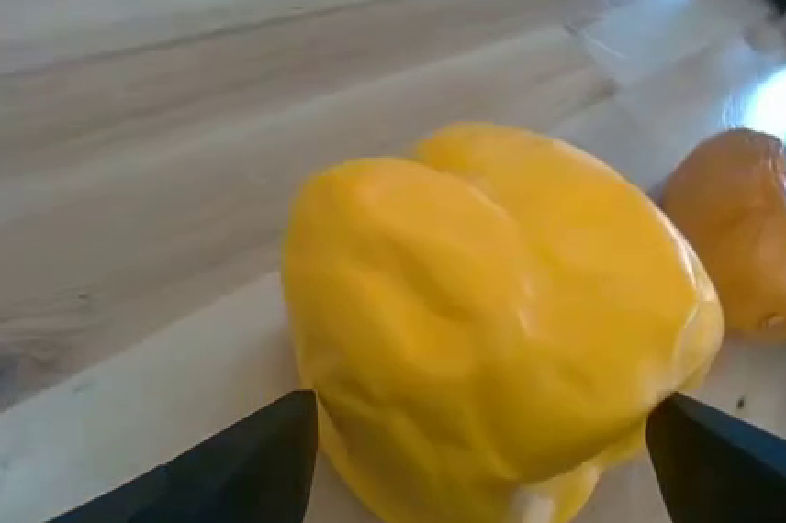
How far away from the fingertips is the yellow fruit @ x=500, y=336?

Measured at the fingertips, my distance to the yellow fruit @ x=500, y=336 is 1.1 inches.

